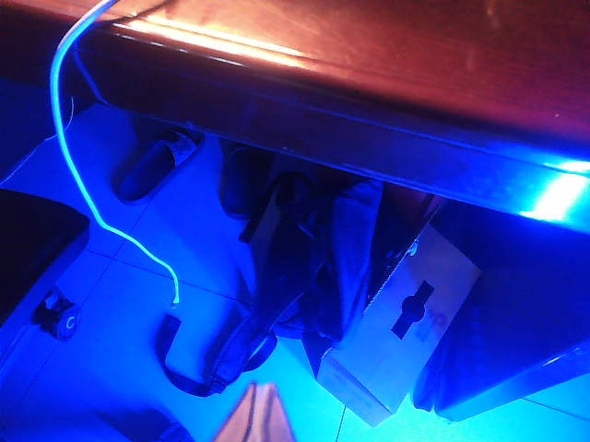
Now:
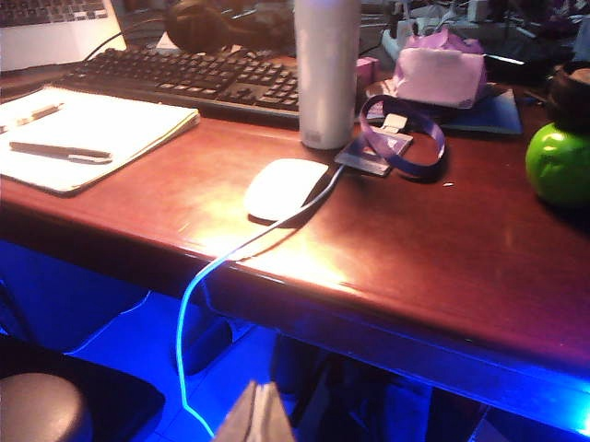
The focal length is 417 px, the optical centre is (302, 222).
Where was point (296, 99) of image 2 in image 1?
out of view
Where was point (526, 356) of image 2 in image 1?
[511, 133]
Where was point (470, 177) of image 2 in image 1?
out of view
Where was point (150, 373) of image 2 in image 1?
hidden
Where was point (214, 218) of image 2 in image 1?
out of view
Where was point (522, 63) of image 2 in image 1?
out of view
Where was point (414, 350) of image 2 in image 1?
[366, 137]
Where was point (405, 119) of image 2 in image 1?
out of view
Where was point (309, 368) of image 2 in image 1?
[259, 188]
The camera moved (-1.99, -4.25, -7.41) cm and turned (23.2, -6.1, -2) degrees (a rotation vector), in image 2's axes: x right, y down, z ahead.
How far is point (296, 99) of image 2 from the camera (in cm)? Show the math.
In image 1: out of view, so can't triangulate
Depth by eye: about 56.1 cm
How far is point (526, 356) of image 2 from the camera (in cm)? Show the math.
In image 1: (511, 133)
Lens distortion: small
Without the rotation = (511, 133) rotated by (-23.2, 6.1, 2) degrees = (570, 313)
Shift in x = 570 - 526 = 44 px
Pixels from centre = 570 - 302 = 268 px
Depth = (focal length * move right - pixels from centre * move ahead) / shift = (417 * (-1.99) - 268 * (-7.41)) / 44 = (-829.83 - (-1985.88)) / 44 = 1156.05 / 44 = 26.3 cm
